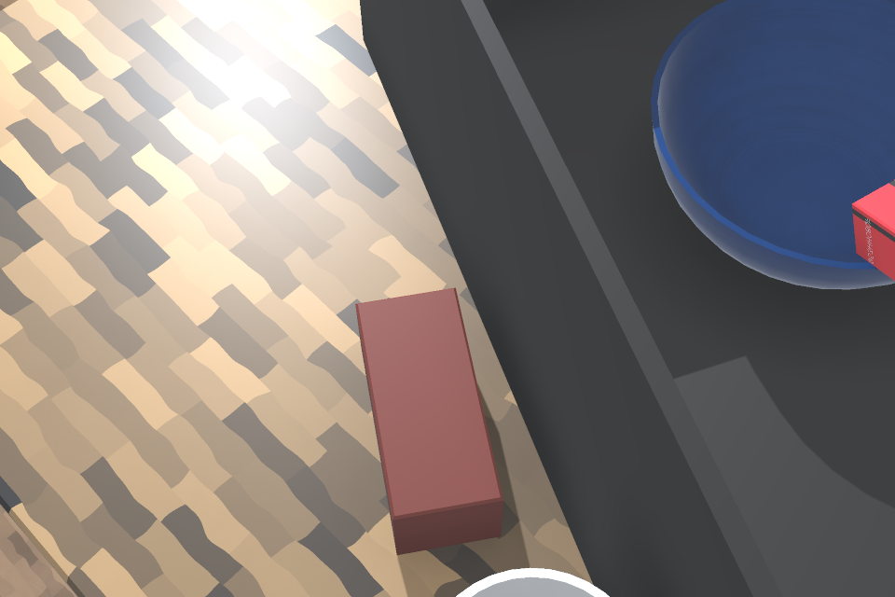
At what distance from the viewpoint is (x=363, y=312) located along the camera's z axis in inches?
20.37

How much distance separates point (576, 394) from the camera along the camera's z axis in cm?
43.3

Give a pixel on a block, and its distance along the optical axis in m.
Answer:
(429, 422), 0.490 m

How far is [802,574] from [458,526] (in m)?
0.14

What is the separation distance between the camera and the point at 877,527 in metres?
0.50

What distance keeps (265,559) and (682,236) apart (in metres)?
0.24

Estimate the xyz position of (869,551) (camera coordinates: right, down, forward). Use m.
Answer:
(0.169, 0.101, 0.498)

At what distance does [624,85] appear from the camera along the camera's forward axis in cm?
63.0

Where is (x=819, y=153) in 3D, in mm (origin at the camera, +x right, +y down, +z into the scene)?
(179, -70, 600)

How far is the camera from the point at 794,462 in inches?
20.44

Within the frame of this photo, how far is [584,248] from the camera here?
0.38 meters

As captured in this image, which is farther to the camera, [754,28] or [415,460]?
[754,28]

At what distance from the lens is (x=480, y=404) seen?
19.48 inches

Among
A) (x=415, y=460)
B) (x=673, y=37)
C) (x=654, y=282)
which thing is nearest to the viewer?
(x=415, y=460)

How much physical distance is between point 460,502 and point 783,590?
0.13 meters

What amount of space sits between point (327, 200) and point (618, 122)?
149mm

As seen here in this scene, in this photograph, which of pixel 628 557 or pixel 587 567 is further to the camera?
pixel 587 567

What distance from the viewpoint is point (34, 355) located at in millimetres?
553
